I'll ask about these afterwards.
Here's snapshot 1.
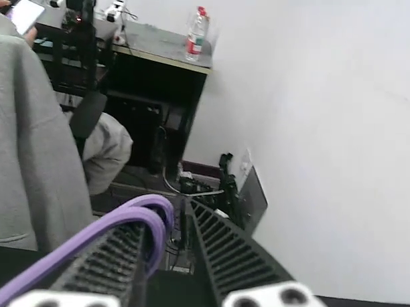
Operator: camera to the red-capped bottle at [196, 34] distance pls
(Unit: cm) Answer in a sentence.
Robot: From where the picture was taken, the red-capped bottle at [196, 34] is about 144.0 centimeters away.
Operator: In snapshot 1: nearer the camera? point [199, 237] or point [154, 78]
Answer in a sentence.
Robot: Comparing point [199, 237] with point [154, 78], the nearer to the camera is point [199, 237].
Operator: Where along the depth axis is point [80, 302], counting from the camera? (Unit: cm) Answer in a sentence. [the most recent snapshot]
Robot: By my estimate, point [80, 302] is 7.3 centimeters from the camera.
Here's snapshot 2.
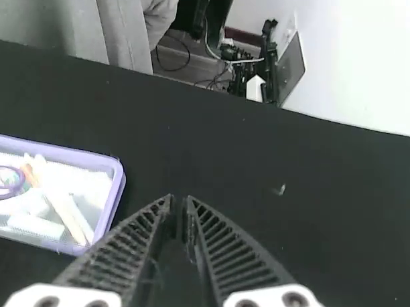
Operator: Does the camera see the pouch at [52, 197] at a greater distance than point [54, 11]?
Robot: No
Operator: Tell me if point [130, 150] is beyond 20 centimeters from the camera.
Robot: Yes
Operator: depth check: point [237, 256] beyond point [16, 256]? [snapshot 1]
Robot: No
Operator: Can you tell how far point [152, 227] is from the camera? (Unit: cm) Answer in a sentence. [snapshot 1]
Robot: The estimated depth of point [152, 227] from the camera is 11.1 centimeters.
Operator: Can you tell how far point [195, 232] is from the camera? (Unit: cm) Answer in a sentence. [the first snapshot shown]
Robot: Point [195, 232] is at a depth of 10.8 centimeters.
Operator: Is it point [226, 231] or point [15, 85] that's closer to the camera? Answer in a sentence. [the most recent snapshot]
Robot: Comparing point [226, 231] and point [15, 85], the smaller distance from the camera belongs to point [226, 231].
